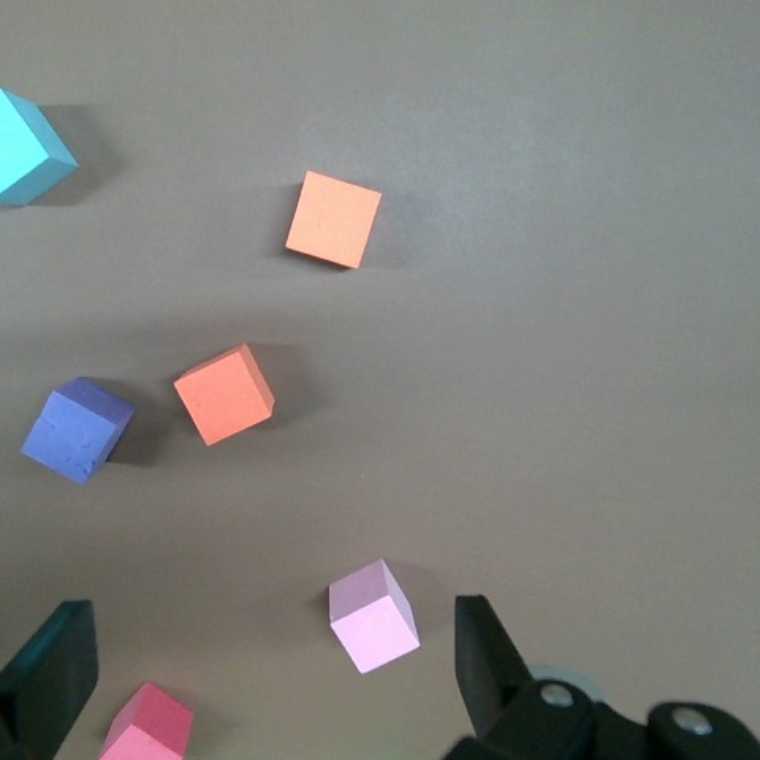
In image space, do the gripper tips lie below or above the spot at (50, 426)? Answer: below
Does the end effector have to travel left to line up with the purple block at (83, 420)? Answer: yes
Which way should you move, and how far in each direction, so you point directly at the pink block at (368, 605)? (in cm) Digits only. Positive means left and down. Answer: (-5.9, 17.7)
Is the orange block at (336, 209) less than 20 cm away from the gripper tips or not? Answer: no
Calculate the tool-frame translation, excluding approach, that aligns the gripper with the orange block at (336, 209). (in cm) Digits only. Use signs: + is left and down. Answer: (-2.9, -15.4)
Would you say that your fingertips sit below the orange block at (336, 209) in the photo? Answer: yes
